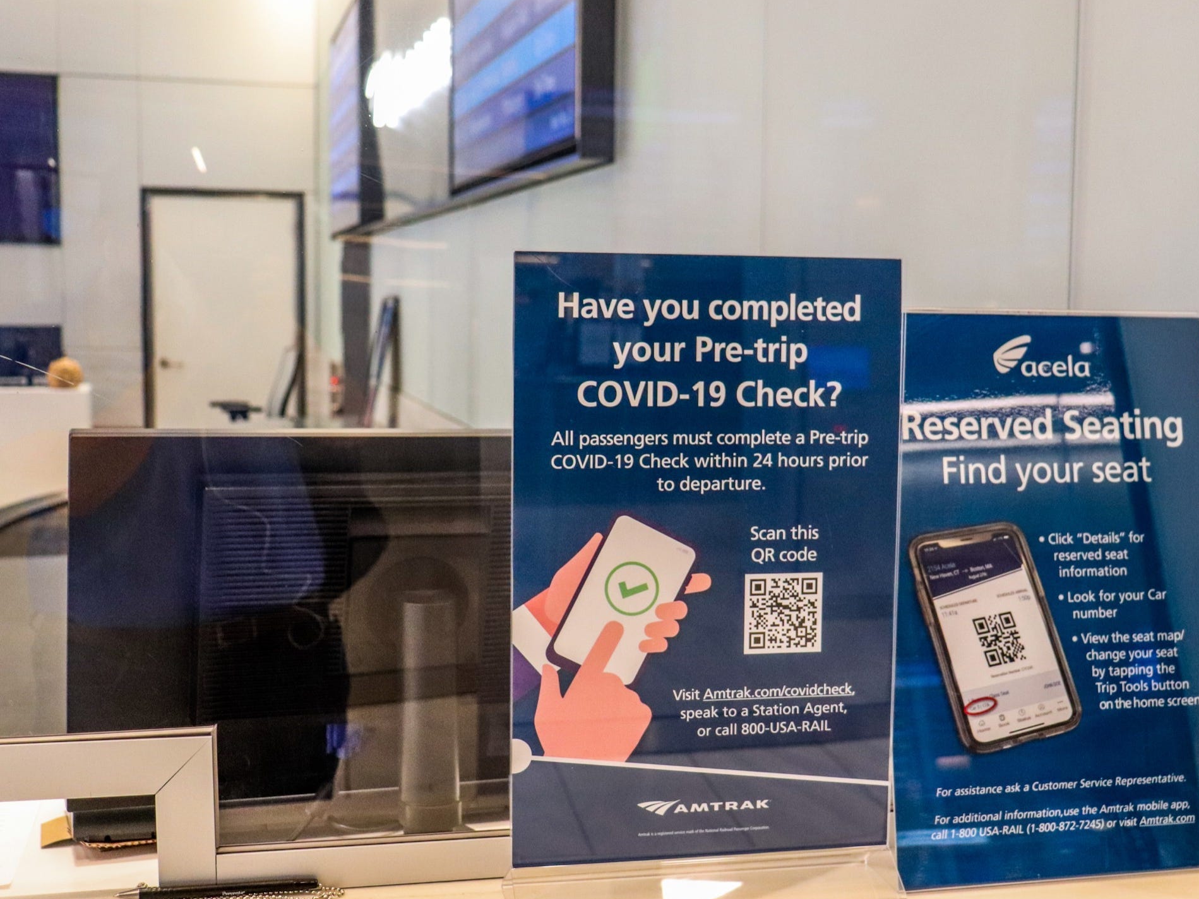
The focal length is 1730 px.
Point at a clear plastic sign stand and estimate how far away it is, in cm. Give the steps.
Position in the image: (702, 887)
Edge pixels: (508, 898), (898, 876)
Apparent span = √((898 − 508)² + (898 − 876)²) = 391 px
Actual span ≈ 31.1 cm
Distance = focal length × actual span ÷ apparent span = 1730 × 31.1 ÷ 391 = 137.6 cm
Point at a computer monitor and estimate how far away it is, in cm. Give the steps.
Position in the image: (299, 623)
Edge pixels: (72, 522), (506, 711)
Apparent span = √((506 − 72)² + (711 − 522)²) = 473 px
Actual span ≈ 39.4 cm
Distance = focal length × actual span ÷ apparent span = 1730 × 39.4 ÷ 473 = 144.1 cm
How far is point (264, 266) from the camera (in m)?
1.56
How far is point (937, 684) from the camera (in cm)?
144.2
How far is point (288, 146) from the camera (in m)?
1.57
